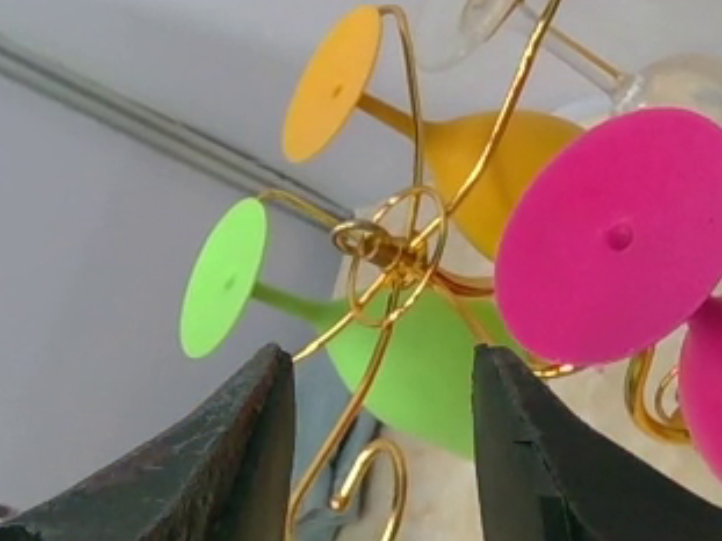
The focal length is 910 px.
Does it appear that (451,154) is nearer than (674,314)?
No

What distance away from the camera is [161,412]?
3.377ft

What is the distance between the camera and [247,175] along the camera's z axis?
111.0 cm

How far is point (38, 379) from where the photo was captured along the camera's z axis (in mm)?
967

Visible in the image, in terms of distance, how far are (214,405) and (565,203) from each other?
0.16m

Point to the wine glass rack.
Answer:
(388, 251)

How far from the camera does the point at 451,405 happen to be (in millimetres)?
443

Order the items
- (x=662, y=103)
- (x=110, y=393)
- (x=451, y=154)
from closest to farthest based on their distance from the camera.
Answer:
(x=662, y=103) < (x=451, y=154) < (x=110, y=393)

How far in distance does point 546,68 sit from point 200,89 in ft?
1.28

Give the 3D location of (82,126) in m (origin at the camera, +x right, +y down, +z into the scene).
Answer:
(-0.311, -0.162, 1.031)

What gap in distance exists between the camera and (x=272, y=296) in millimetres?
423

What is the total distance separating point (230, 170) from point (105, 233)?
0.17 metres

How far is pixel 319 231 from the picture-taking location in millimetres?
1171

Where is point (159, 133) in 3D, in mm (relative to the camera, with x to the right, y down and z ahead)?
(-233, -159, 1061)

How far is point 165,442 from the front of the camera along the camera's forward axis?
0.337ft

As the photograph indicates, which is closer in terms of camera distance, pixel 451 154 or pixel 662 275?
pixel 662 275

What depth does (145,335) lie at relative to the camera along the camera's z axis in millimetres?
1033

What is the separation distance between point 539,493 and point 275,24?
803 millimetres
